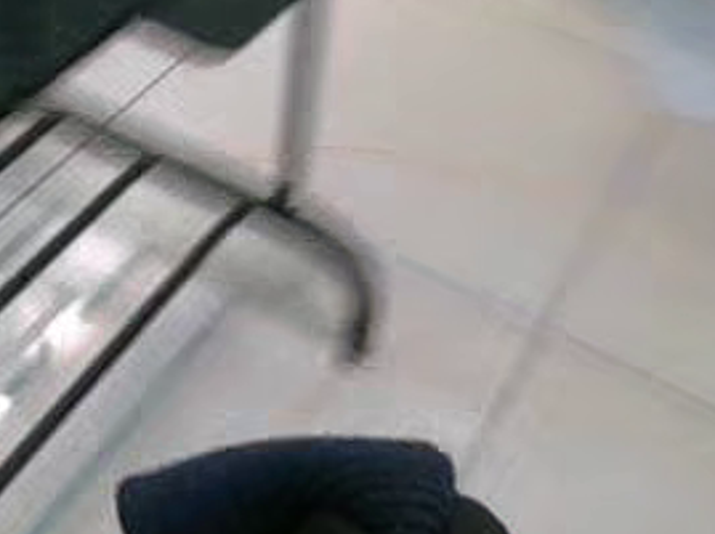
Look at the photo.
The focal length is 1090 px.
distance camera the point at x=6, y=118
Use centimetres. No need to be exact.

119 centimetres

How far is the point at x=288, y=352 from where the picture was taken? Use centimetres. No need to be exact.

106 centimetres

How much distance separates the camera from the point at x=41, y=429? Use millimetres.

868 millimetres

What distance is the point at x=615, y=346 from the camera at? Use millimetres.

1142 millimetres

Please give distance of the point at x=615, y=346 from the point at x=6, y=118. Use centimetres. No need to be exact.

69 centimetres

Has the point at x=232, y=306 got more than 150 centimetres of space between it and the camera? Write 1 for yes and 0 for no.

0

